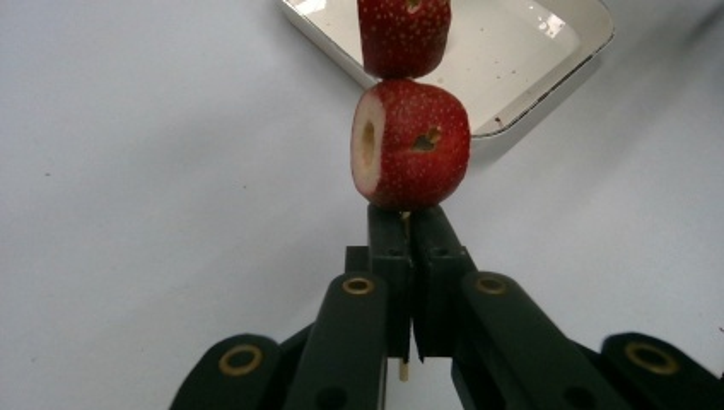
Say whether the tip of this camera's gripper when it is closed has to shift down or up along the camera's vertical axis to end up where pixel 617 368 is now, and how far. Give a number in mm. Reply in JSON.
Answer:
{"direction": "down", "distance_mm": 17}

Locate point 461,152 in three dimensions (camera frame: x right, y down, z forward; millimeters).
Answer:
(22, -12, 83)

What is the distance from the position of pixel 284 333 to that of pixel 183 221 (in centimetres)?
5.8

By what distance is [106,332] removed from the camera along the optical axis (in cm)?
12.2

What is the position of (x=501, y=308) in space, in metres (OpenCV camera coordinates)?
(0.024, 0.018, 0.063)

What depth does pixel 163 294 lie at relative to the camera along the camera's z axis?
0.129 metres

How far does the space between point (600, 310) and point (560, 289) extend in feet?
0.055

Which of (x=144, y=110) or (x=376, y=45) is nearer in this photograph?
(x=376, y=45)

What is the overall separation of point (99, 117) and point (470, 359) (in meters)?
0.173

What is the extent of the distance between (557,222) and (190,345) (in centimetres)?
15.3

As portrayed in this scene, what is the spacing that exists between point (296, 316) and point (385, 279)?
2.55 inches

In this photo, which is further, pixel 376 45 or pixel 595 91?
pixel 595 91

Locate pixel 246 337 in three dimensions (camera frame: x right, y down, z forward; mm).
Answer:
(-19, 22, 61)

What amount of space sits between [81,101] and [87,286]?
0.278ft

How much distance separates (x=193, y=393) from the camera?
5.0cm

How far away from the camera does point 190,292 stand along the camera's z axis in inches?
5.14

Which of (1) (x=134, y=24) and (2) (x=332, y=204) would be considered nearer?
(2) (x=332, y=204)

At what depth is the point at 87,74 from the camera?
16.7cm

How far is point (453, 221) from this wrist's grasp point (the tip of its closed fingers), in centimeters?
5.1

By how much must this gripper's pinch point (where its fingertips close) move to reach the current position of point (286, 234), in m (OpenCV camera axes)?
(-0.039, 0.004, 0.031)

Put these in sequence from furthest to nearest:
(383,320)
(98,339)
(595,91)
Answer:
(595,91) → (98,339) → (383,320)

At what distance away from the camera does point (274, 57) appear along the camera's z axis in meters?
0.185

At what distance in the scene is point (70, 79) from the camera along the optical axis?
16.4 centimetres

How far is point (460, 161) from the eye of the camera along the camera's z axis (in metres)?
0.084

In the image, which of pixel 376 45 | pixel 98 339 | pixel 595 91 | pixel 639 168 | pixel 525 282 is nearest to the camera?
pixel 376 45

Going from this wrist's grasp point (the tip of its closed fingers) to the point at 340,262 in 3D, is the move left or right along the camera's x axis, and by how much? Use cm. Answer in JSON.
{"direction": "left", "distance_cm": 1.8}

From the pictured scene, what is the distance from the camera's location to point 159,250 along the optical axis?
13.6 centimetres
